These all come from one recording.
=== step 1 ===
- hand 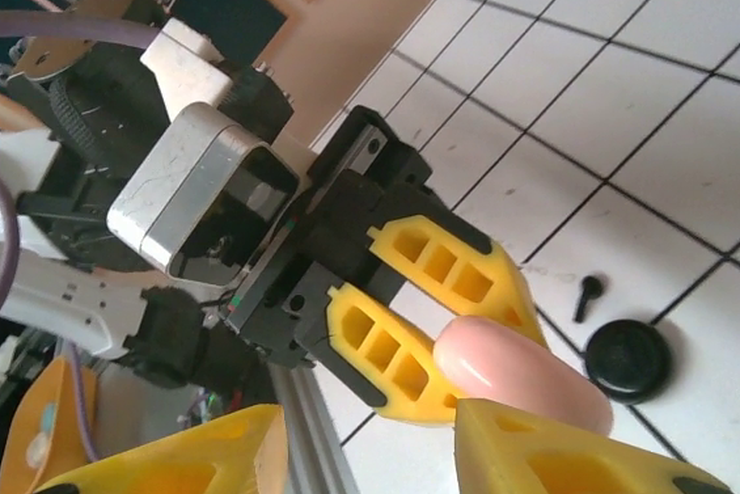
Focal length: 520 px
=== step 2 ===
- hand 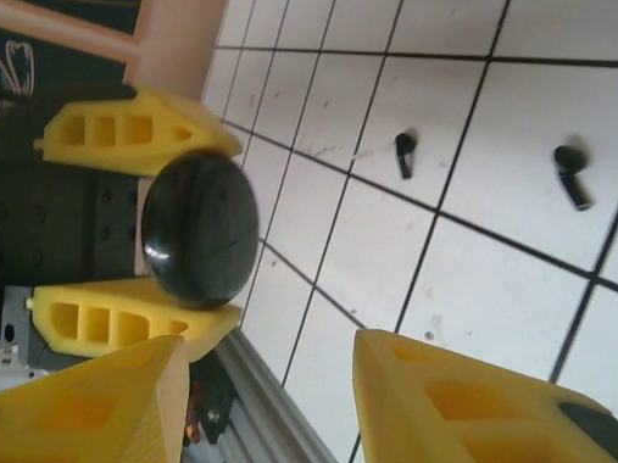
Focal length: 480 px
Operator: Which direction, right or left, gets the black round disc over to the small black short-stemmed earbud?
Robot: right
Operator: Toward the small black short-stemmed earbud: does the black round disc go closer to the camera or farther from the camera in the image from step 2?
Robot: farther
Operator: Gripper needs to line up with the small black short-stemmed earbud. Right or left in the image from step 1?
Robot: right
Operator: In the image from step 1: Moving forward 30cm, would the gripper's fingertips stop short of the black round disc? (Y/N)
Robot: N
